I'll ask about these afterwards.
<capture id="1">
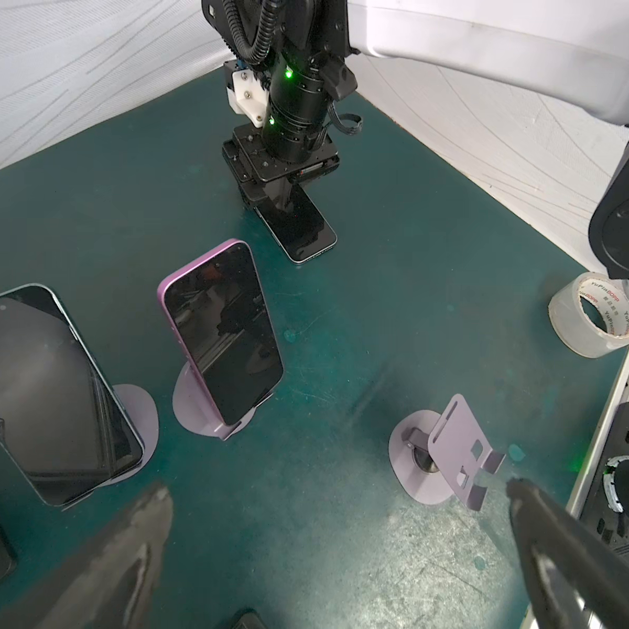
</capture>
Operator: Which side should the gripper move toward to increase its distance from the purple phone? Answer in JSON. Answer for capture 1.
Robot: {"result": "right"}
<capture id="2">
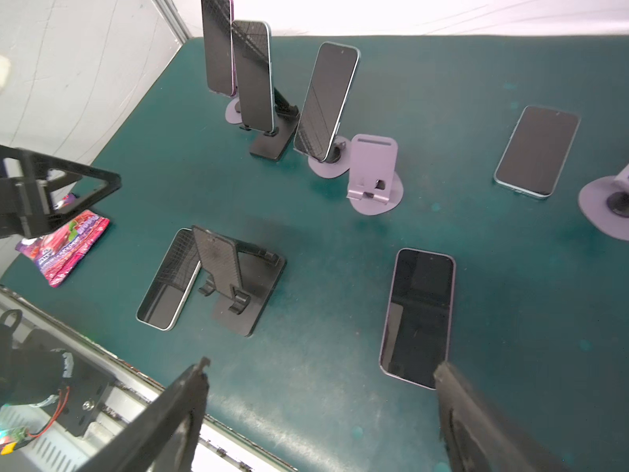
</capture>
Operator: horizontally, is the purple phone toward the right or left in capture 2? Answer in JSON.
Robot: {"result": "right"}
